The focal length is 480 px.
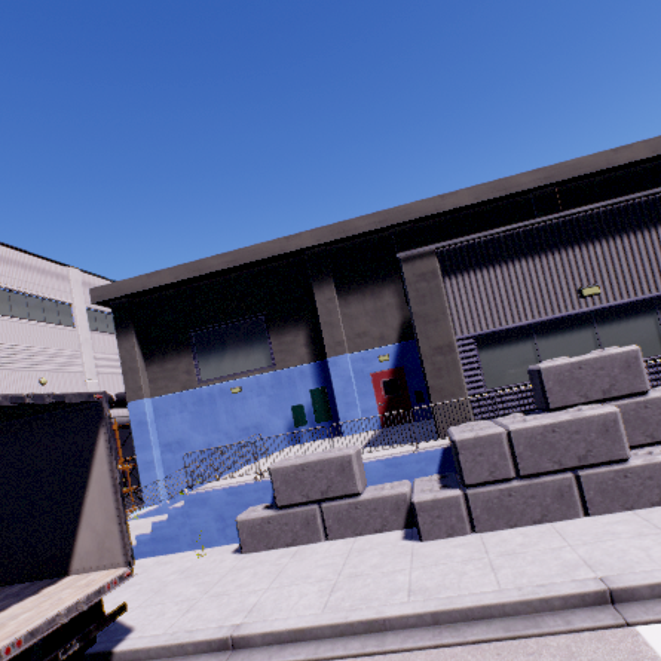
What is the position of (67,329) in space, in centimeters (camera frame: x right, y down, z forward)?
(-1628, 2, 2986)

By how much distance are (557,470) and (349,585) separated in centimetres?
426

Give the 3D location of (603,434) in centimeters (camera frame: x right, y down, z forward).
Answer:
(490, 188, 831)

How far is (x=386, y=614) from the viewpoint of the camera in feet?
19.8

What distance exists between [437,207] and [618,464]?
14.4 metres

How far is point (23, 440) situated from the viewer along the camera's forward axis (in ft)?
25.3

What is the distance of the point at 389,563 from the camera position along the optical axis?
25.9ft

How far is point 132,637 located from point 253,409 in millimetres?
15186

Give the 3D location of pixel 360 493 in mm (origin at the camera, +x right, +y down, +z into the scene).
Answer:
(648, 3558, 10029)

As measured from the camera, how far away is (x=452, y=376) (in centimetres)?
1232

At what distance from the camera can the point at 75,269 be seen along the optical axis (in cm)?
3169

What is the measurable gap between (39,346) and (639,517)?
96.1ft

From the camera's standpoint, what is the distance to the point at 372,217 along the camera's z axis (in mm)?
21007

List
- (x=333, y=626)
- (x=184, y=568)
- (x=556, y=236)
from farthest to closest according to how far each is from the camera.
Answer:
(x=556, y=236), (x=184, y=568), (x=333, y=626)

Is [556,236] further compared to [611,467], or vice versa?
[556,236]

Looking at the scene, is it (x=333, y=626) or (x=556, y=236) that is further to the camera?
(x=556, y=236)

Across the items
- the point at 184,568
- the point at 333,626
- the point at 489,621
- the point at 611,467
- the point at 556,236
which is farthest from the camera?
the point at 556,236

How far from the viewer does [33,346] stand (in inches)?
1057

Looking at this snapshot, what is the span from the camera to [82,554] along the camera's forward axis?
7287 mm

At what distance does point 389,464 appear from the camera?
429 inches

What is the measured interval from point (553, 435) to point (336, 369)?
13.1 metres

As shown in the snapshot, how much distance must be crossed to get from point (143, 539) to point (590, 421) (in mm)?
10748

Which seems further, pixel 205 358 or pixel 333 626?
pixel 205 358
